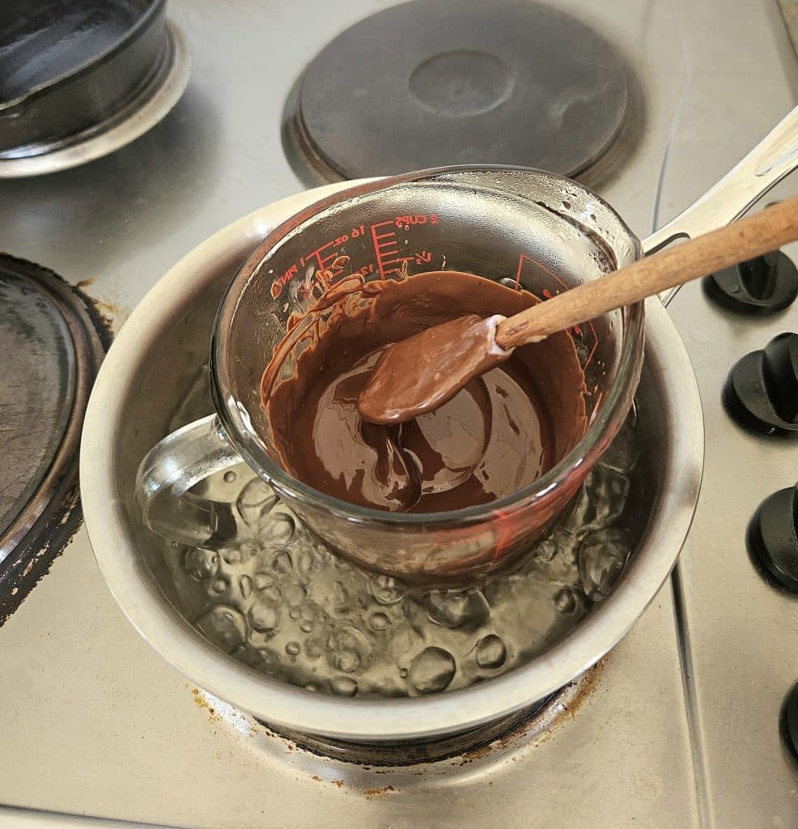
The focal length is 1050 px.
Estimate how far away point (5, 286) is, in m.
0.402
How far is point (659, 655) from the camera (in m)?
0.332
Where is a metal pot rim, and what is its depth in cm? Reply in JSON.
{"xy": [354, 709], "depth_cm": 28.5}
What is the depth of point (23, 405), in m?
0.370
